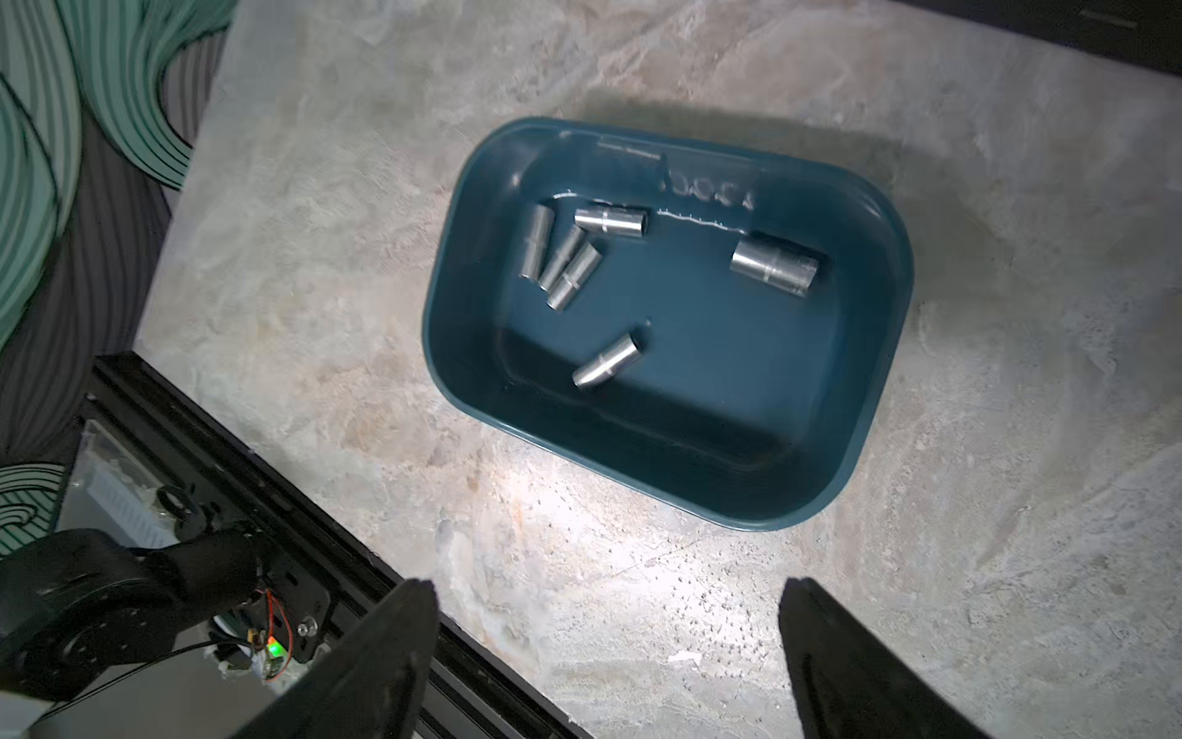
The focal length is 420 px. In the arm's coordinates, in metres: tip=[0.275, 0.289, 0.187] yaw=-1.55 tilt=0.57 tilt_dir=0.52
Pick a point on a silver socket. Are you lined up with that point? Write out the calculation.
Silver socket: at (621, 352)
Going straight down, the gripper lands at: (680, 466)
Offset right in the image ≈ -0.038 m
Offset up in the image ≈ 0.064 m
Image right, in the arm's axes = (cos(yaw), sin(yaw)) = (cos(-1.55), sin(-1.55)) = (0.021, -1.000)
Image up, in the arm's axes = (-sin(yaw), cos(yaw)) = (1.000, 0.021)
Move = offset right * image right + offset up * image up = -0.038 * (0.021, -1.000) + 0.064 * (1.000, 0.021) = (0.063, 0.039) m
Goal = tip + move = (0.275, 0.289) + (0.063, 0.039) = (0.338, 0.328) m
Length of the move = sqrt(0.063^2 + 0.039^2) = 0.074 m
Lined up (within 0.02 m)? 0.074 >= 0.02, so no
